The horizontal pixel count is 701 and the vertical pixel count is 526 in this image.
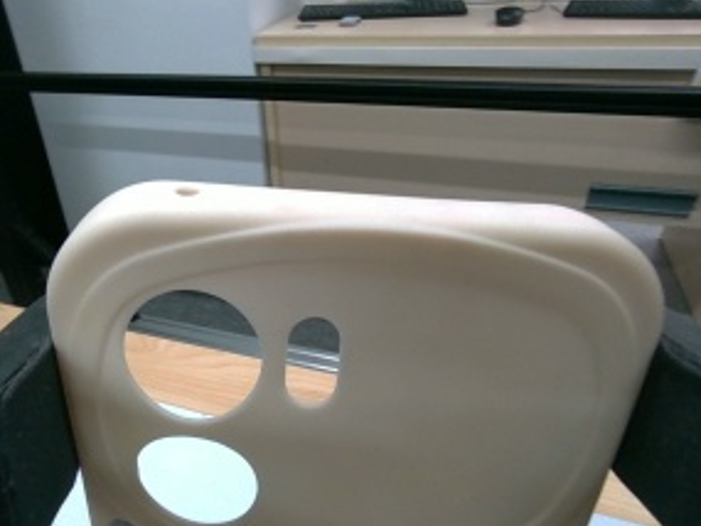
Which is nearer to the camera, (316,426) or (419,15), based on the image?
(316,426)

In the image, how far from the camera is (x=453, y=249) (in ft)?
0.22

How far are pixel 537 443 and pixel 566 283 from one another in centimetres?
2.4

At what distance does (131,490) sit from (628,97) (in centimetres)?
98.5

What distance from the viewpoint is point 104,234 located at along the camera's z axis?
6.3cm

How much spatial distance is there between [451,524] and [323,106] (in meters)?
1.37

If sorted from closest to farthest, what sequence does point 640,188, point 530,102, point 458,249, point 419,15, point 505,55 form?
point 458,249 < point 530,102 < point 505,55 < point 640,188 < point 419,15

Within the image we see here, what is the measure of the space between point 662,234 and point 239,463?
73.34 inches

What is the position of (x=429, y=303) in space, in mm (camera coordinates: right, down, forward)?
(10, 5, 69)

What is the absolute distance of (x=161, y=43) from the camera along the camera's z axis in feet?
4.36

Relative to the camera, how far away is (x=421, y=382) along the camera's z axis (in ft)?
0.24

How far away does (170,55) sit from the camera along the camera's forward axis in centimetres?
133.8

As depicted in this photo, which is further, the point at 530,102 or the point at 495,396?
the point at 530,102

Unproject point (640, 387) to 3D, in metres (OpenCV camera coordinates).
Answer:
(0.040, 0.017, 0.079)

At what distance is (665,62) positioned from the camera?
3.601 ft

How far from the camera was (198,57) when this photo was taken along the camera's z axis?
132.7 cm

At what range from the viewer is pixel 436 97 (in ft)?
3.20

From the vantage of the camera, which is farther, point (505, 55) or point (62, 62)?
point (62, 62)

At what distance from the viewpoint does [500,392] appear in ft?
0.24

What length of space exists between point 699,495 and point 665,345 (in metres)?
0.02

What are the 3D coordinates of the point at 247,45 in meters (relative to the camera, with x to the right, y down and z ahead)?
(-0.254, -0.530, 1.284)

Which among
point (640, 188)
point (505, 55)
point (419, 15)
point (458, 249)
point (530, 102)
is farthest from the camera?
point (419, 15)

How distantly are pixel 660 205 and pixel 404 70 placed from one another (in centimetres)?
65.8
